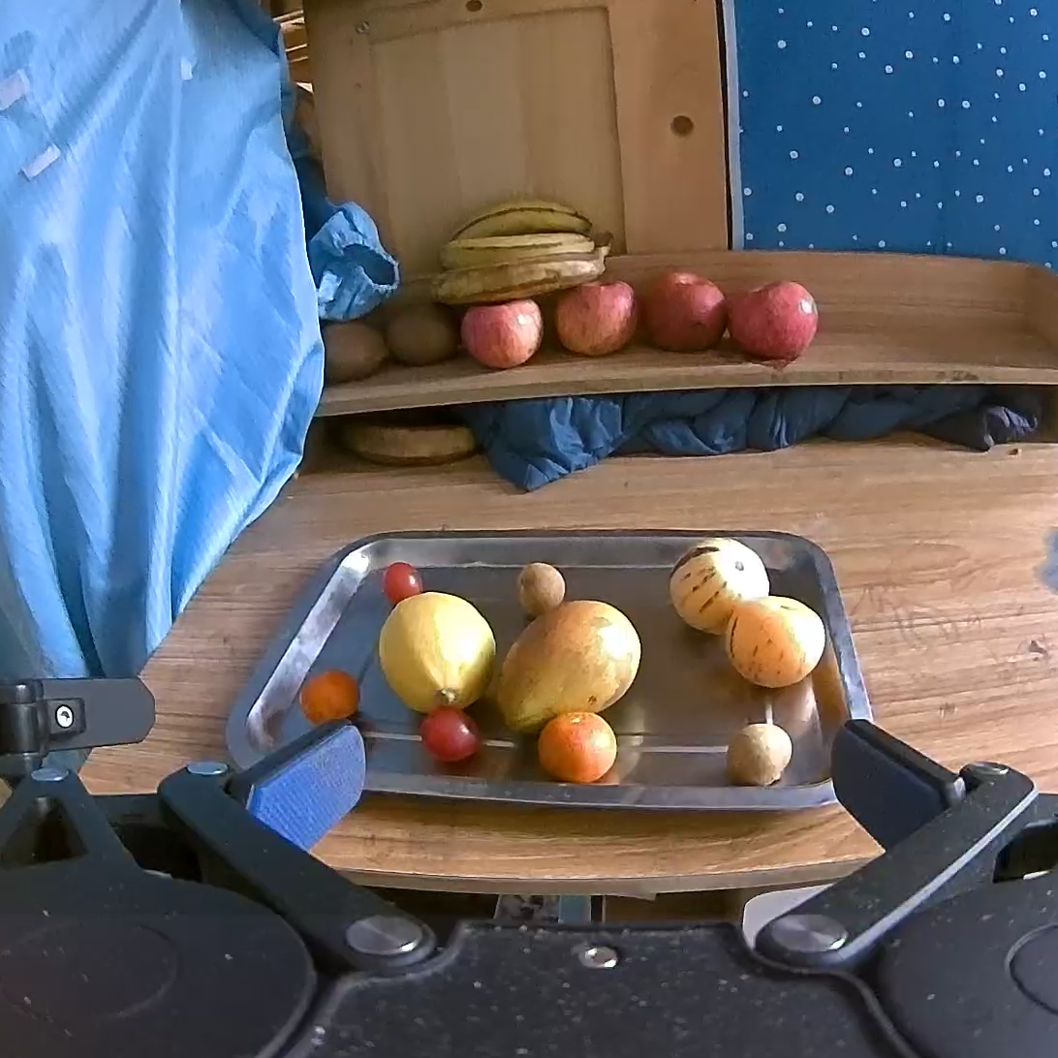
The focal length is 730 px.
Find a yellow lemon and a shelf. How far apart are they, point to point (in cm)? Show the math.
Yellow lemon: at (436, 648), depth ≈ 31.0 cm
Shelf: at (927, 359), depth ≈ 51.9 cm
Gap across the image ≈ 38.5 cm
Depth gap = 51.9 - 31.0 = 20.9 cm
Straight-line distance = sqrt(gap across the image^2 + depth gap^2) = sqrt(38.5^2 + 20.9^2) = 43.8 cm
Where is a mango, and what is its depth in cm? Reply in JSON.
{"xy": [571, 664], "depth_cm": 30.5}
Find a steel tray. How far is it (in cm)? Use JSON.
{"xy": [290, 648], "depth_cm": 36.5}
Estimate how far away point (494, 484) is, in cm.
53.7
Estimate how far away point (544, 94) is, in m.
0.511
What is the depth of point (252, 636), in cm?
39.8
